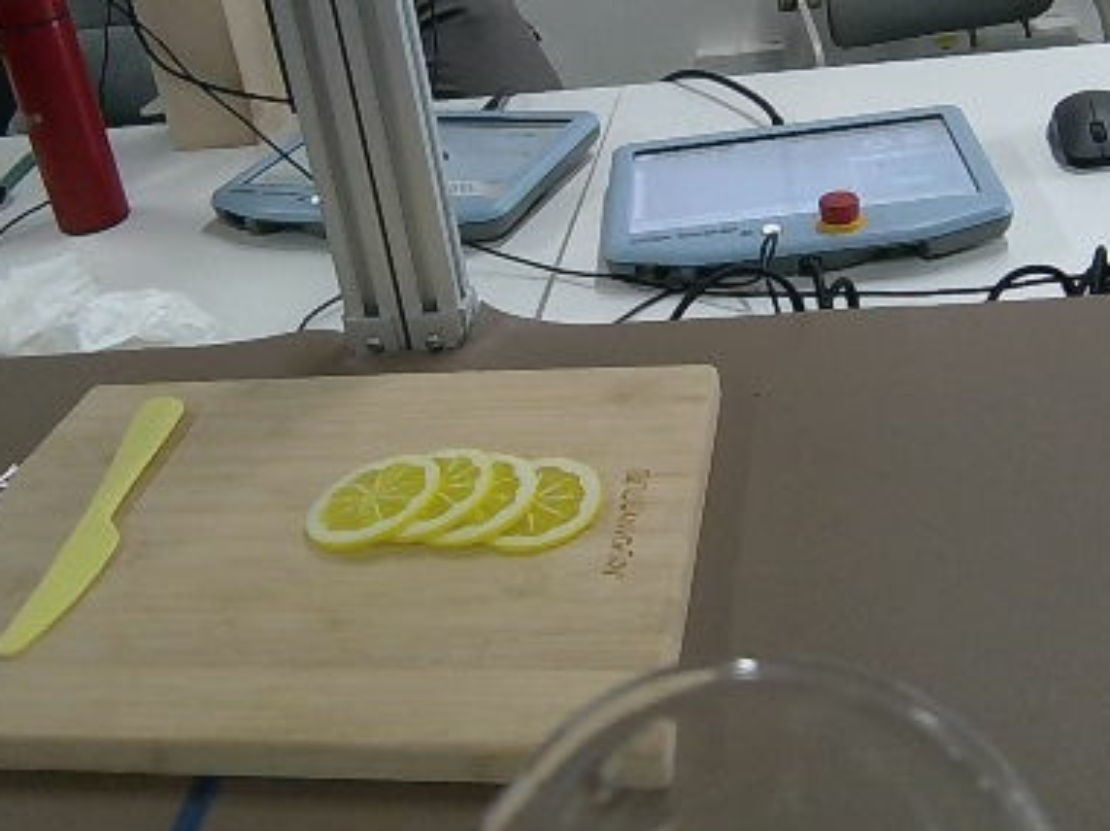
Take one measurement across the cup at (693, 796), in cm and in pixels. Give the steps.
Real span ≈ 16.7 cm
Edges: (499, 796), (1029, 796)
Apparent span = 1029 − 499 = 530 px
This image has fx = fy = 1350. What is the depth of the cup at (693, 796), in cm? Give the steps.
Depth = focal length × real span ÷ apparent span = 1350 × 16.7 ÷ 530 = 42.5 cm
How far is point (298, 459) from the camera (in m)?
0.615
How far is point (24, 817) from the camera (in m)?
0.464
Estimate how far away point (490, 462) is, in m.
0.573
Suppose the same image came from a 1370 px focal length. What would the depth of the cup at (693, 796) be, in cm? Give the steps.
Depth = focal length × real span ÷ apparent span = 1370 × 16.7 ÷ 530 = 43.2 cm
